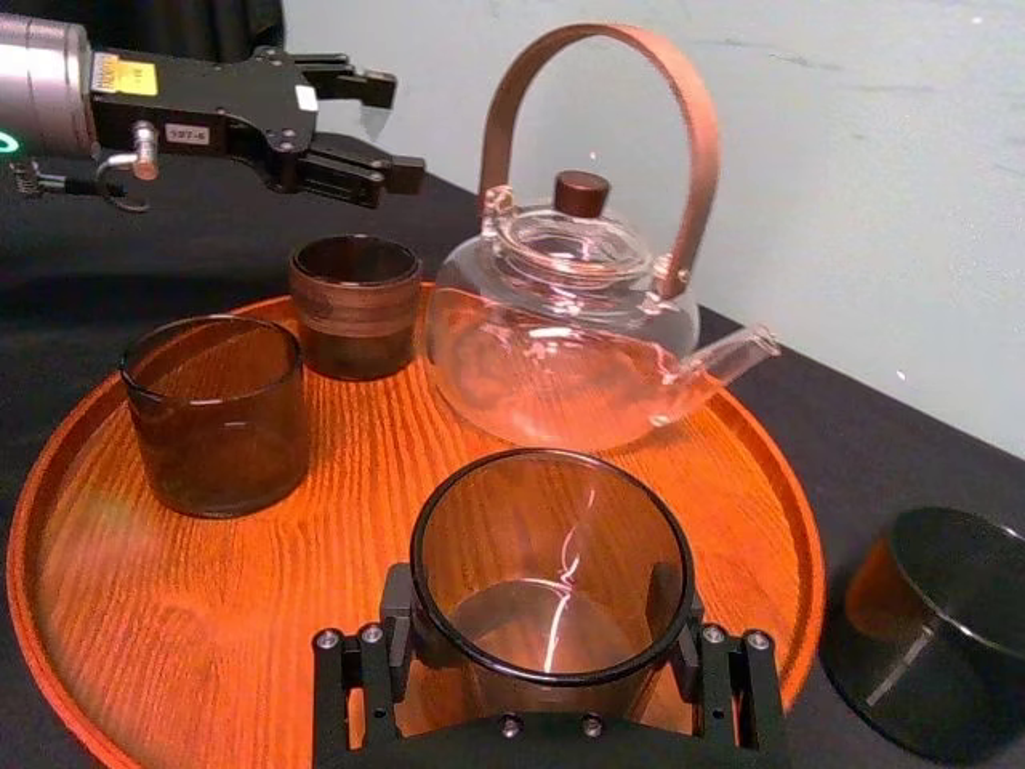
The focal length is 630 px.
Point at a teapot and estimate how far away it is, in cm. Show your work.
Pixel: (561, 332)
Endpoints: (520, 54), (627, 443)
Size in pixels = √((627 − 520)² + (443 − 54)²) = 403 px
True size ≈ 19.2 cm
Depth = focal length × true size ÷ size in pixels = 630 × 19.2 ÷ 403 = 30.0 cm
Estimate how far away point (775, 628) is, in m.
0.245
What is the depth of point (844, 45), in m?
0.389
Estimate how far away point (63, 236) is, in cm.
48.2
